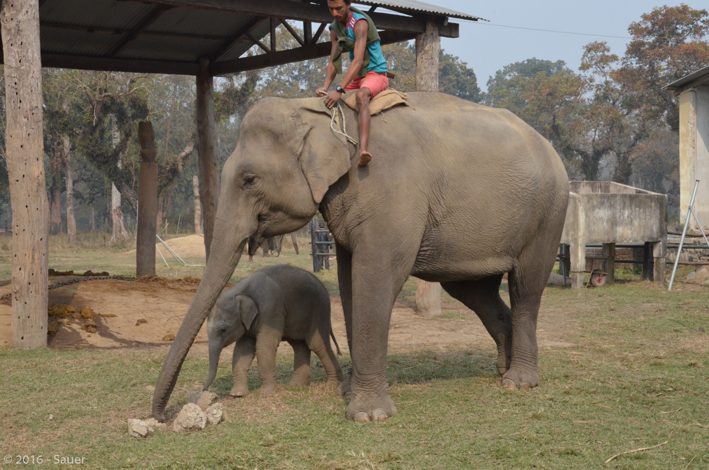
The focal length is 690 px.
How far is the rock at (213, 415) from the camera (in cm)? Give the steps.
Endpoints: (214, 403), (214, 425)
Physical span ≈ 14.5 cm
Span in pixels = 425 - 403 = 22 px
Depth = focal length * physical span / span in pixels = 690 * 14.5 / 22 = 454.8 cm
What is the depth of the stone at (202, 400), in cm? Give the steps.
Endpoints: (186, 397), (217, 397)
Physical span ≈ 22.6 cm
Span in pixels = 217 - 186 = 31 px
Depth = focal length * physical span / span in pixels = 690 * 22.6 / 31 = 503.0 cm
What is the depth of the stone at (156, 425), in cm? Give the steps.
Endpoints: (143, 421), (166, 426)
Physical span ≈ 15.1 cm
Span in pixels = sqrt((166 - 143)^2 + (426 - 421)^2) = 24 px
Depth = focal length * physical span / span in pixels = 690 * 15.1 / 24 = 434.1 cm
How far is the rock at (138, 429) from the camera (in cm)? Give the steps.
Endpoints: (128, 428), (148, 428)
Physical span ≈ 12.5 cm
Span in pixels = 148 - 128 = 20 px
Depth = focal length * physical span / span in pixels = 690 * 12.5 / 20 = 431.2 cm
